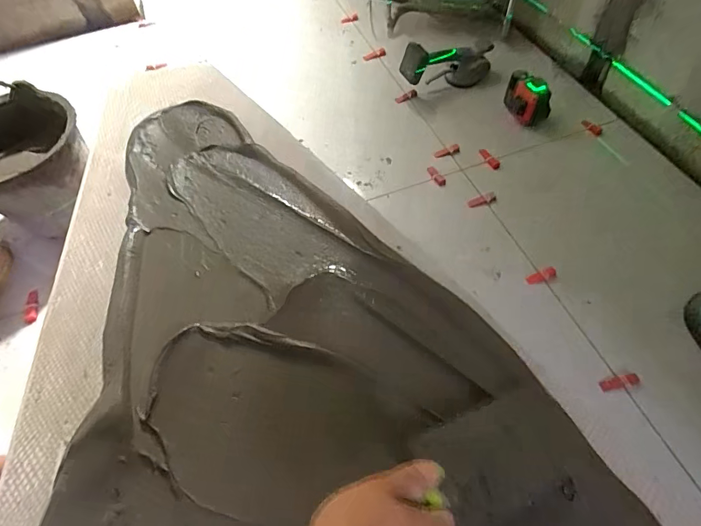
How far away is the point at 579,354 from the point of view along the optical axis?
2.834ft

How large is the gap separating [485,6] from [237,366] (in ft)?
5.00

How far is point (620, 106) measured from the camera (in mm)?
1239

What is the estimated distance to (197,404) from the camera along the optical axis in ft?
1.57

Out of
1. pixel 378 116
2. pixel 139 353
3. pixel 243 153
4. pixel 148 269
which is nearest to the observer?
pixel 139 353

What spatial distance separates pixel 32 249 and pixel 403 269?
1.02 meters

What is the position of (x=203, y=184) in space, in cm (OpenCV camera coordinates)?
(-23.7, -12.7, 67.1)

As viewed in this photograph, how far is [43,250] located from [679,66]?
1.71 metres

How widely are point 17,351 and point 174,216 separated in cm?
64.3

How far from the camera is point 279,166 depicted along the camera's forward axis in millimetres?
690

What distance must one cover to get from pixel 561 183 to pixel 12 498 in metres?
1.21

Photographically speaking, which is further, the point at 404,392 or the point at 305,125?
the point at 305,125

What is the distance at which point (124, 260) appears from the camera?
0.57 metres

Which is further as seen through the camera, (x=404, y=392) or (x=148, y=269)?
(x=148, y=269)

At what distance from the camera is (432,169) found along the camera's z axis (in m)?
1.15

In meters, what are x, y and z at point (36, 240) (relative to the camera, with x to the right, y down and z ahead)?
(-0.800, -0.057, 1.057)

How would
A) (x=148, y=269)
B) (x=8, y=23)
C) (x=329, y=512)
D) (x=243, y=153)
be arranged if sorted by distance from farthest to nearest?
(x=8, y=23)
(x=243, y=153)
(x=148, y=269)
(x=329, y=512)

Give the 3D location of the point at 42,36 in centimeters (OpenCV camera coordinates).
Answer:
(-114.8, -84.4, 154.7)

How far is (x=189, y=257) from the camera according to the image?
59.1 centimetres

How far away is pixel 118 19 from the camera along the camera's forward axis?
1606 millimetres

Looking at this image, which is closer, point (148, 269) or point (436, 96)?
point (148, 269)

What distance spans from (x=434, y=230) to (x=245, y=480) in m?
0.75

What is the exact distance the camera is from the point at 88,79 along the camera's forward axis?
1612mm
